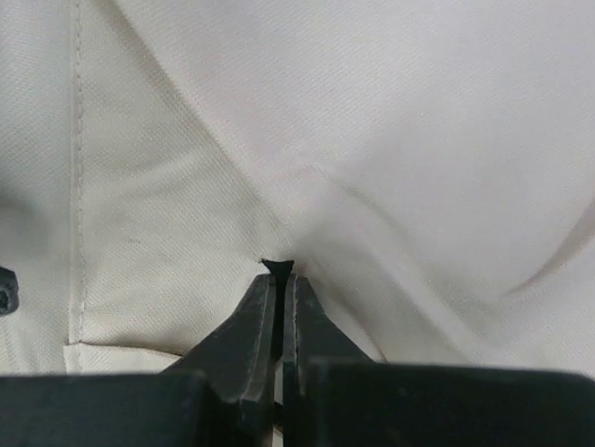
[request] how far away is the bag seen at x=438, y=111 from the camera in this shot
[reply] 13.6 centimeters.
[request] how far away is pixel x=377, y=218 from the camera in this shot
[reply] 14.1 centimeters.
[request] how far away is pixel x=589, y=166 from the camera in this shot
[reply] 14.2 centimeters.
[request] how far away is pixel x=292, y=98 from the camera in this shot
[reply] 13.3 centimeters.
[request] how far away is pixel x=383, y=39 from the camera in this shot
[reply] 13.1 centimeters.
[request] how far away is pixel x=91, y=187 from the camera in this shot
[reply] 13.9 centimeters.
